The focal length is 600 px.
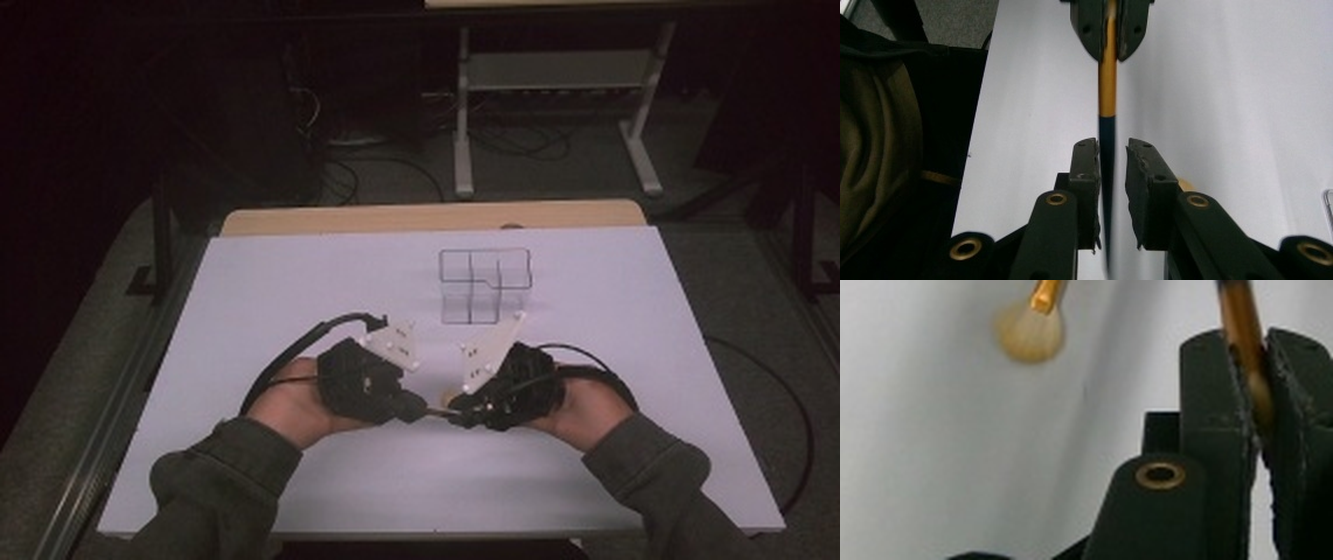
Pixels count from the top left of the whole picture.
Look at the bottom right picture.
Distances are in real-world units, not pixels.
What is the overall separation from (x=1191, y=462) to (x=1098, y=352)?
16.0 cm

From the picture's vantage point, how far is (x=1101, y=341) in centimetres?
23.2

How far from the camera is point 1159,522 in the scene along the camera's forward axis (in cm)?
6.5

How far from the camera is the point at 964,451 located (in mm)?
232

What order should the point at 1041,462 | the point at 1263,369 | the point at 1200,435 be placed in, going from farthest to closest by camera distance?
the point at 1041,462 → the point at 1263,369 → the point at 1200,435

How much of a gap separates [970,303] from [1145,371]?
74 mm

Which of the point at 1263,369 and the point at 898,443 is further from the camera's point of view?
the point at 898,443

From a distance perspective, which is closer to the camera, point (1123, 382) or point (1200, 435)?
point (1200, 435)

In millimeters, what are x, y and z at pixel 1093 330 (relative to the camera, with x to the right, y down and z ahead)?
(3, -35, 233)

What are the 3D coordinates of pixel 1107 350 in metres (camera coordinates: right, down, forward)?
(0.008, -0.027, 0.231)

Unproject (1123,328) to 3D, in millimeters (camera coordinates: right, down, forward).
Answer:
(15, -36, 232)

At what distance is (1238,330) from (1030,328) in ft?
0.426

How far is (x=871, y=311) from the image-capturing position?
0.246 m

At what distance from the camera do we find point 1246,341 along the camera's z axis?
10.5 centimetres

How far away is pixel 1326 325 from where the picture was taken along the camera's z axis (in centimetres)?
22.1

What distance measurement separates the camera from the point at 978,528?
22.7 cm

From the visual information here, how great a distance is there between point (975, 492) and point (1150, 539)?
0.172m

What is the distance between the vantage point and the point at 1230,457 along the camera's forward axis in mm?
78

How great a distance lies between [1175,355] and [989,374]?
7.1 cm

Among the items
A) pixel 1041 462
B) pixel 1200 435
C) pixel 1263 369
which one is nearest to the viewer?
pixel 1200 435

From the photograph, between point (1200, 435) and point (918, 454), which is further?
point (918, 454)

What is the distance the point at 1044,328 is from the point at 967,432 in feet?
0.156

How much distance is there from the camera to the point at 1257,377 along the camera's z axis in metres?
0.096
